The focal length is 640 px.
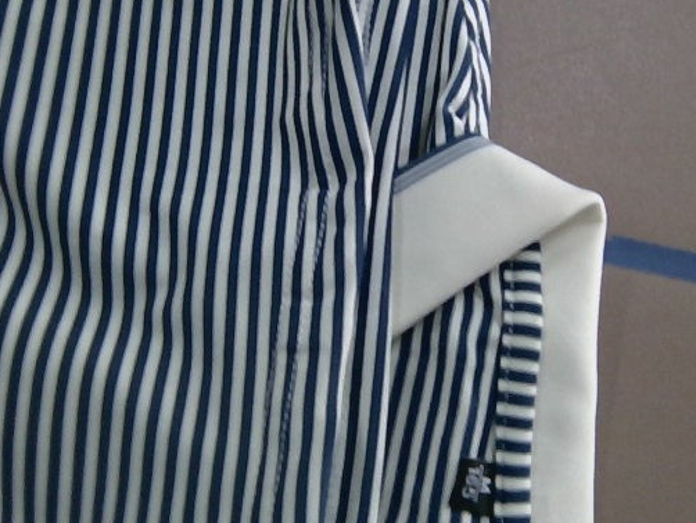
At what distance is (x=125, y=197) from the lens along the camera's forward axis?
0.188 metres

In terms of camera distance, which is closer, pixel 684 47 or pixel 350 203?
pixel 350 203

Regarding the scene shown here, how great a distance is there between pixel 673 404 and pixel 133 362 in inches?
6.31

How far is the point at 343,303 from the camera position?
0.606ft

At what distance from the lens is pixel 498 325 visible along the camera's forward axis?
0.623 ft

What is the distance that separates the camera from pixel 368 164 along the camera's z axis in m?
0.190

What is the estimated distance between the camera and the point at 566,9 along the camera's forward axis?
214mm

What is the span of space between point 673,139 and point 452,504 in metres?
0.137

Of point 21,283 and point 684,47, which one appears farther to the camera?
point 684,47

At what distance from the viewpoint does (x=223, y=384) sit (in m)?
0.181

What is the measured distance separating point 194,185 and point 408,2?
3.41 inches

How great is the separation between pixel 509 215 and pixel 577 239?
2.3 centimetres

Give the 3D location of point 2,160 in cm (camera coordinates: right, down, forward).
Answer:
(-9.7, -2.8, 18.5)

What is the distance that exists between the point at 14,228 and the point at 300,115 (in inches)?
3.44

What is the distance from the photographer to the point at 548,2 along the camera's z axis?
21.4 centimetres

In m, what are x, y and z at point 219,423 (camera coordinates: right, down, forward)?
(-0.035, 0.045, 0.178)

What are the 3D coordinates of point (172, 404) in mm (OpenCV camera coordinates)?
(-48, 39, 179)

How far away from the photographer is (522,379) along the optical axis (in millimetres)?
185

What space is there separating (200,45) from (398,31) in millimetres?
61

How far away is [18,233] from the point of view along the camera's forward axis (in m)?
0.187
